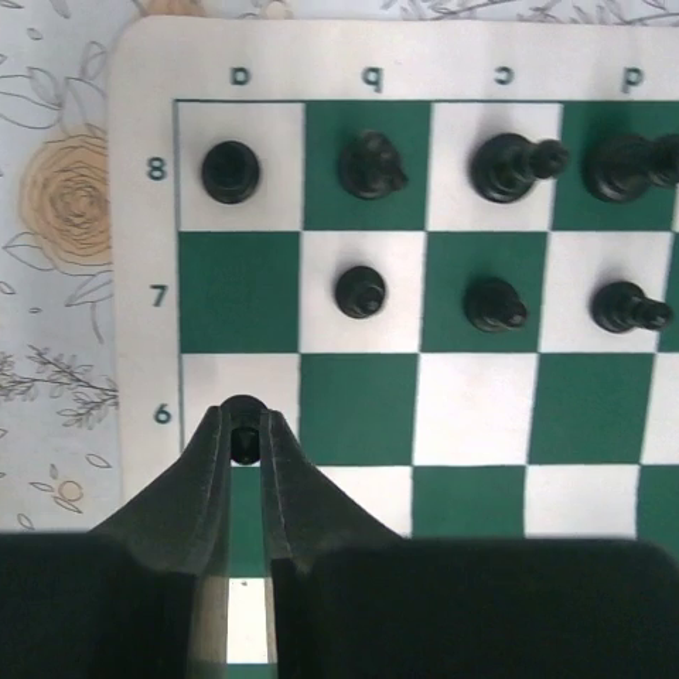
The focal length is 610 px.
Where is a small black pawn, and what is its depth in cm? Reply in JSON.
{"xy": [624, 311], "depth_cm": 17.3}
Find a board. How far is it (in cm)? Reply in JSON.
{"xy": [558, 427], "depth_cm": 19.2}
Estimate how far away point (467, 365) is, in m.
0.188
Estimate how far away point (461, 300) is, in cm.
18.4
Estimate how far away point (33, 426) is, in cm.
19.4
